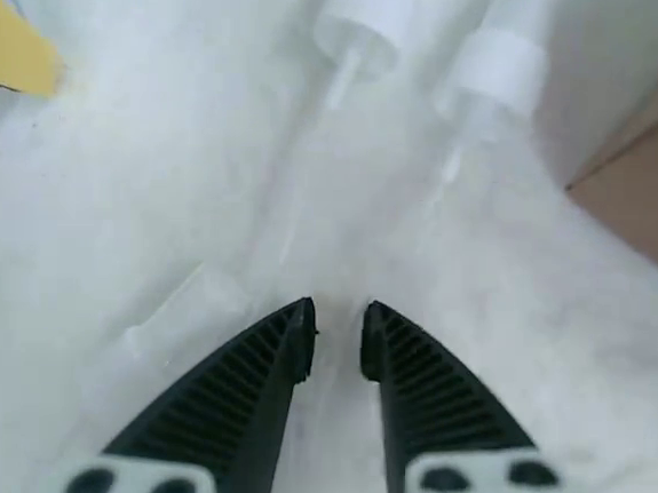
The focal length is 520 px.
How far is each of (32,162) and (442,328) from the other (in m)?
0.137

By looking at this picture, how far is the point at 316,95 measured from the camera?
15.9cm

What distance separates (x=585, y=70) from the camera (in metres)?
0.150

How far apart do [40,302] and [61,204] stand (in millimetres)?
31

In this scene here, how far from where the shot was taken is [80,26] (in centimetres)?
17.0

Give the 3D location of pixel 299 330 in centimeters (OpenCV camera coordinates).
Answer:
(-0.7, 2.0, 12.2)

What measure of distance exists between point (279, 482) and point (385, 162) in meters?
0.096

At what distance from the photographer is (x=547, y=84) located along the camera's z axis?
0.151m

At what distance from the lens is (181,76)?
16.4 centimetres

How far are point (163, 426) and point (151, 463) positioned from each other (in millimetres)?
11

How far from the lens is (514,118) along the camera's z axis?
5.91 inches

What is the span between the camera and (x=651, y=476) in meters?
0.137

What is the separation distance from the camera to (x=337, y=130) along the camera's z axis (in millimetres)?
157

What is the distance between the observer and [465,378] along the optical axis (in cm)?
10.2

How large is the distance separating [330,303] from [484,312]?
0.043 metres

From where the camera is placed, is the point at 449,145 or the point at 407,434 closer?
the point at 407,434

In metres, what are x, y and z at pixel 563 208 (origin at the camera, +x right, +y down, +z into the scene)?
(0.066, -0.011, 0.146)

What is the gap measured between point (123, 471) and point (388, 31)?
133mm

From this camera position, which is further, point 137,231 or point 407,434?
point 137,231

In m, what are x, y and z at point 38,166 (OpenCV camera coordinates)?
(-0.092, -0.026, 0.165)

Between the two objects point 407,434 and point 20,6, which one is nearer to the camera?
point 407,434
